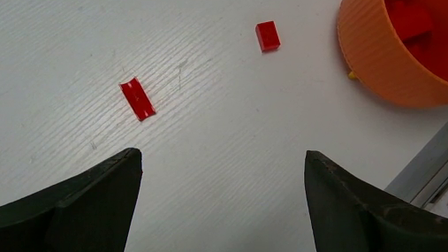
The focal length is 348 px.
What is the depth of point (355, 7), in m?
0.275
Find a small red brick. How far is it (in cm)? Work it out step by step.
Pixel: (267, 36)
Endpoints: (263, 21), (272, 50)
Size in pixels = √((272 - 263)² + (50 - 21)²) = 30 px
Actual size ≈ 2.7 cm
Distance = focal length × actual size / size in pixels = 348 × 2.7 / 30 = 31.3 cm
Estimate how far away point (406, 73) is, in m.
0.252
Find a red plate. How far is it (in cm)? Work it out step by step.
Pixel: (137, 98)
Endpoints: (128, 82), (148, 117)
Size in pixels = √((148 - 128)² + (117 - 82)²) = 40 px
Actual size ≈ 3.4 cm
Distance = focal length × actual size / size in pixels = 348 × 3.4 / 40 = 29.6 cm
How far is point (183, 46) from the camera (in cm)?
31.2
